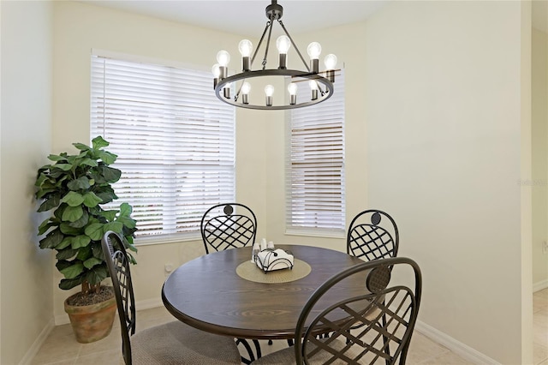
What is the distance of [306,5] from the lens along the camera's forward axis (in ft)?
9.46

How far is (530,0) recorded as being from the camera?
1902mm

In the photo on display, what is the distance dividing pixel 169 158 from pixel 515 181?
296cm

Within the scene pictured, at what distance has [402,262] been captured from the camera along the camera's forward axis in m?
1.00

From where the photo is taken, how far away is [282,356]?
4.48 feet

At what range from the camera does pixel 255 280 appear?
64.2 inches

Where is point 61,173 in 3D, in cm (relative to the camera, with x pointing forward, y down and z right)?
(222, -7, -161)

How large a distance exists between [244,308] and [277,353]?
31cm

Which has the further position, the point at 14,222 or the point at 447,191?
the point at 447,191

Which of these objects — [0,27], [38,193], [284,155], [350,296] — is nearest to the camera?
[350,296]

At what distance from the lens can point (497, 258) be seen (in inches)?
79.5

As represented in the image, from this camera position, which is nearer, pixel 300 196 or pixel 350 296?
pixel 350 296

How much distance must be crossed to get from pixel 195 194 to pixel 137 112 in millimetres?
1023

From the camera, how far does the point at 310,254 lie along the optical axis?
2.15m

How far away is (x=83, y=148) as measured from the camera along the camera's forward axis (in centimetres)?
234

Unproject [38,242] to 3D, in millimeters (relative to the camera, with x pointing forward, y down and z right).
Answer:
(2363, 487, -1903)

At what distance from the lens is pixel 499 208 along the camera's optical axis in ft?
6.60

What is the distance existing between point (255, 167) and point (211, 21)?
1.65 metres

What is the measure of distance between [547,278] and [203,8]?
485 centimetres

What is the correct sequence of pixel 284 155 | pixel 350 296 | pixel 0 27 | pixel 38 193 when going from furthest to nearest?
pixel 284 155, pixel 38 193, pixel 0 27, pixel 350 296

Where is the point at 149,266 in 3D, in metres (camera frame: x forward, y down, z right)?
(3.03, 0.86, -1.29)

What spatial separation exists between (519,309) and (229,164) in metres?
2.81

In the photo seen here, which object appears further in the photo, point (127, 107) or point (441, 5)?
point (127, 107)
